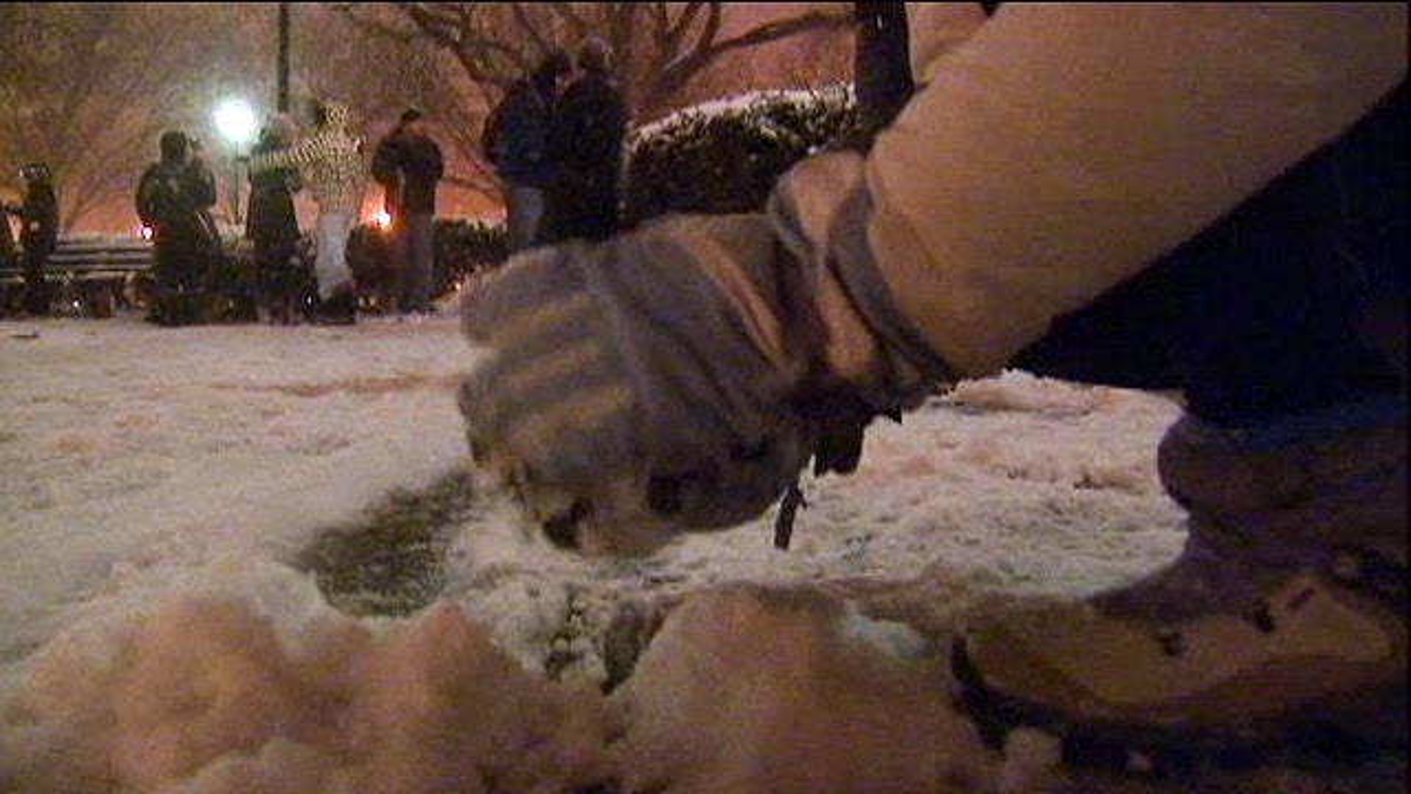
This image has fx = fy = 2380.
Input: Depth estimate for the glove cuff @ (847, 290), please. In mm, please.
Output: Around 1083mm.
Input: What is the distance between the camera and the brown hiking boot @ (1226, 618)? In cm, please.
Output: Estimated at 111.0cm.
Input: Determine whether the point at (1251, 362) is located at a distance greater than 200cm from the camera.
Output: no
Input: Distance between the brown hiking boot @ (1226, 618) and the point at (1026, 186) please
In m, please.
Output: Somewhere around 0.227m.
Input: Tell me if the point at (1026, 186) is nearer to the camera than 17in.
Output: no
